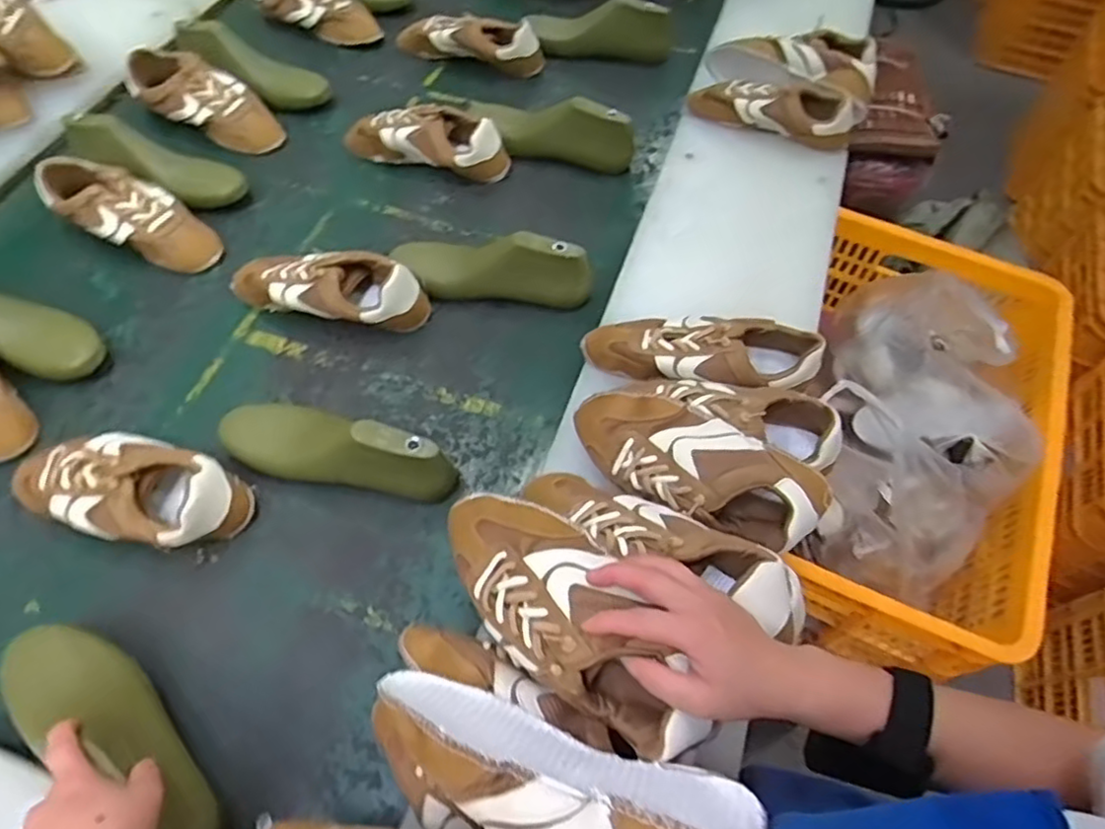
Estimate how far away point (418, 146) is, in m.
0.918
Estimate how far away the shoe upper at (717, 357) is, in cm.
70.4
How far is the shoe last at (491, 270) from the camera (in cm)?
80.8
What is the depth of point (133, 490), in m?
0.619
